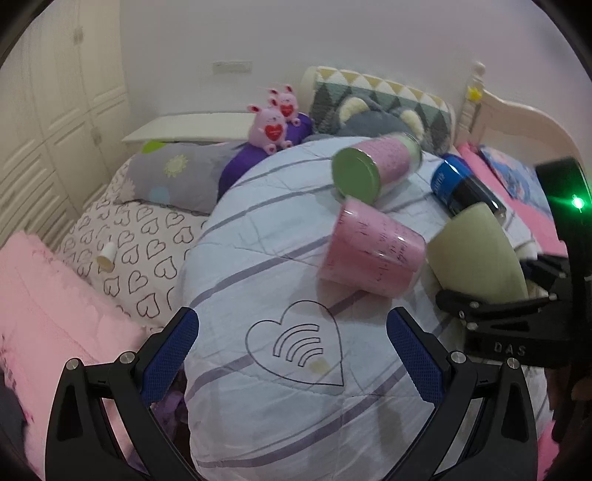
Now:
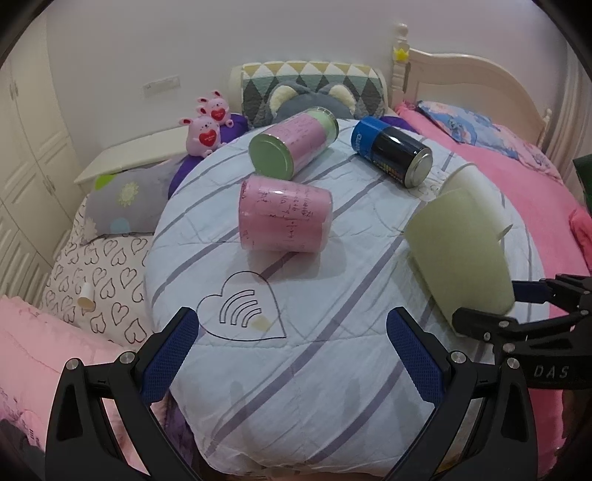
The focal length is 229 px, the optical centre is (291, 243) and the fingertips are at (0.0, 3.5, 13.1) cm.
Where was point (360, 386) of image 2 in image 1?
[401, 444]
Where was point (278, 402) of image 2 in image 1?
[317, 450]
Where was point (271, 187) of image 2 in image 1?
[370, 217]
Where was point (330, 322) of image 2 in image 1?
[390, 377]
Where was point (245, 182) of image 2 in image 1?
[341, 204]
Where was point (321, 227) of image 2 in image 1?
[411, 276]
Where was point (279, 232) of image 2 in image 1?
[368, 271]
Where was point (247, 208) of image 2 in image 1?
[343, 237]
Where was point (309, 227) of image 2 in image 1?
[399, 274]
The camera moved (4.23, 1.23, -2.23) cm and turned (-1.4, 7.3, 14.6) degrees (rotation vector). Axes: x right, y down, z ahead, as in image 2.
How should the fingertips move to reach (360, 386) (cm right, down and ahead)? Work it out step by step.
Same point in image 1: (401, 444)
Lens distortion: too large to triangulate
Estimated depth ≈ 12.5 cm
Right of the camera ≈ 4.6 cm
Down from the camera ≈ 9.5 cm
From the fingertips = (right, down, depth) - fingertips = (4.6, 9.5, 12.5) - (0.0, 3.5, 13.1) = (4.6, 6.0, -0.6) cm
Is that point where the fingertips would close? no
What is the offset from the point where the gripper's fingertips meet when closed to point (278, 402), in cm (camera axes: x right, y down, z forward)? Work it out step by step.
Same point in image 1: (317, 450)
Lens distortion: too large to triangulate
Estimated depth ≈ 12.1 cm
Right of the camera ≈ -0.8 cm
Down from the camera ≈ 10.2 cm
From the fingertips = (right, down, depth) - fingertips = (-0.8, 10.2, 12.1) - (0.0, 3.5, 13.1) = (-0.8, 6.7, -1.0) cm
Is that point where the fingertips would close? no
